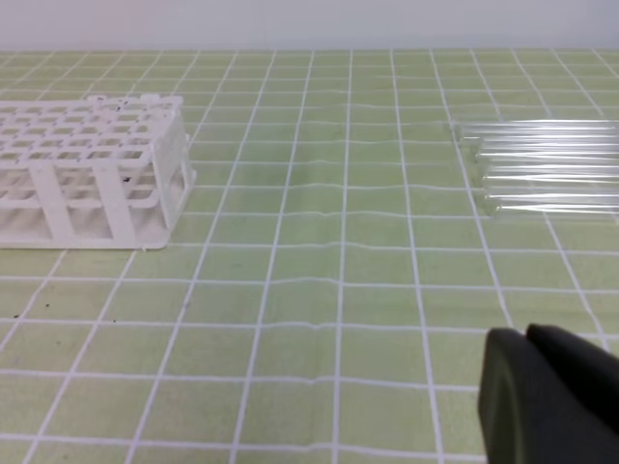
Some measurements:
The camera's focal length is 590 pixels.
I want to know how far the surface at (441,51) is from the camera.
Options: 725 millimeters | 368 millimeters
725 millimeters
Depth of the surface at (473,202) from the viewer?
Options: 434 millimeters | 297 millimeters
434 millimeters
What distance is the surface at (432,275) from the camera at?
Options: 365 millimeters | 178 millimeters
365 millimeters
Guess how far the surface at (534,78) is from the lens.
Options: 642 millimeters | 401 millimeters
642 millimeters
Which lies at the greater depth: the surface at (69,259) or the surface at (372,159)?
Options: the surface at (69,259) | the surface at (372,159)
the surface at (372,159)
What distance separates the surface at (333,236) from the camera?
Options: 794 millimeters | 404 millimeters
404 millimeters
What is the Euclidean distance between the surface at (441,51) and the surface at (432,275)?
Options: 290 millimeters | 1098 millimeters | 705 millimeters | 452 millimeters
452 millimeters
